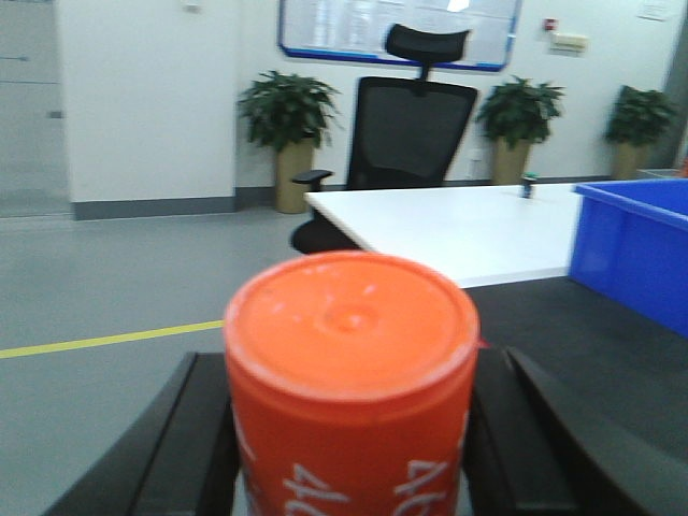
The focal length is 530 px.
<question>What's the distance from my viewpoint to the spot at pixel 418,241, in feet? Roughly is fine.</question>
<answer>~4 ft</answer>
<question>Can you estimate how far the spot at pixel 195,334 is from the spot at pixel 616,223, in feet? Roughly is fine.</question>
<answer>~6 ft</answer>
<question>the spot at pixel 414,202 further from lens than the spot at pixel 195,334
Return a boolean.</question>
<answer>false</answer>
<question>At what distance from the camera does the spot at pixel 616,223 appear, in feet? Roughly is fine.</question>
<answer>~3 ft</answer>
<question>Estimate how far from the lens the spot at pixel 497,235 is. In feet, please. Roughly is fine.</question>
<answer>~4 ft</answer>
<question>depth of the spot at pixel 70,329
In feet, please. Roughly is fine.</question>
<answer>~7 ft</answer>
